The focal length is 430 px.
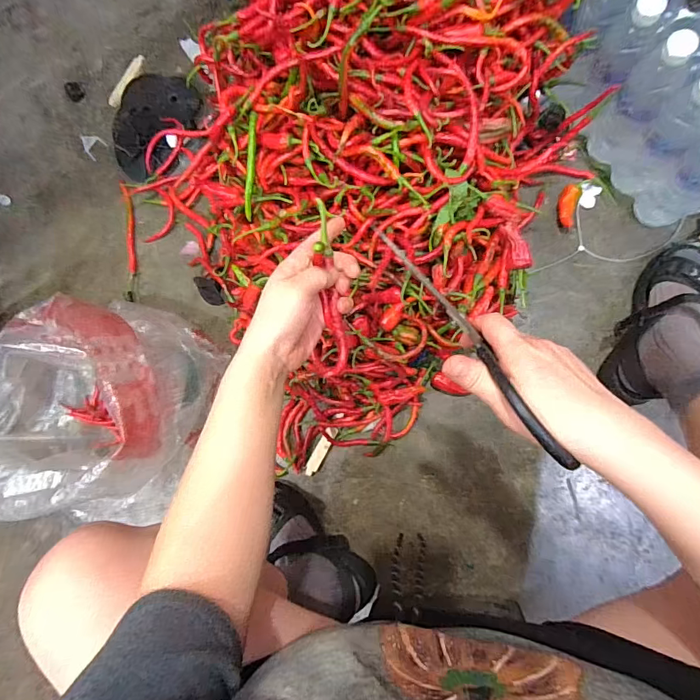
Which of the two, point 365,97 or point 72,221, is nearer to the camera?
point 365,97

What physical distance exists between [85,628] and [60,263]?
762 millimetres

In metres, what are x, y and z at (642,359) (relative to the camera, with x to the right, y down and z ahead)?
(0.391, 0.013, 0.571)

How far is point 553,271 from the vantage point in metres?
0.693

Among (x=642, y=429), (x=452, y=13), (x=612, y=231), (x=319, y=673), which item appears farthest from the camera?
(x=612, y=231)

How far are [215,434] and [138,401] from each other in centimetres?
29.0

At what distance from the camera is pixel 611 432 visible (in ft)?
0.893

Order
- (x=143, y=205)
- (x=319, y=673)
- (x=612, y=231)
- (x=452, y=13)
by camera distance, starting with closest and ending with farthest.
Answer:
1. (x=319, y=673)
2. (x=452, y=13)
3. (x=612, y=231)
4. (x=143, y=205)

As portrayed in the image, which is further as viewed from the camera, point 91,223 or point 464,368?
point 91,223

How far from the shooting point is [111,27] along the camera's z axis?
89.1 cm

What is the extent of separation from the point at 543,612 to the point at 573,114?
745 mm

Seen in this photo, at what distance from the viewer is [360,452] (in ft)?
2.354

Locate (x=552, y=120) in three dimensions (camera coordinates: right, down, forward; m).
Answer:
(0.317, -0.360, 0.672)

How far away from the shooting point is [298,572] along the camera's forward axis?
1.811ft

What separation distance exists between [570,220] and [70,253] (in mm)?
924

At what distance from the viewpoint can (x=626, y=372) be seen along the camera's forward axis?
1.979 feet

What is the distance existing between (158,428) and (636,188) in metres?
0.792

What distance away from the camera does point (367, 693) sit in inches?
7.31

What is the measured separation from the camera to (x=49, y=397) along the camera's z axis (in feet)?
2.661

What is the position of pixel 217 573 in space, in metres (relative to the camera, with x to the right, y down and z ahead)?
(-0.094, 0.159, 0.304)

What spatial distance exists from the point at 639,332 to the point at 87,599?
0.680m

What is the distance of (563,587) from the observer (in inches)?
25.78

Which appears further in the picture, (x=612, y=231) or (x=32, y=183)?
(x=32, y=183)
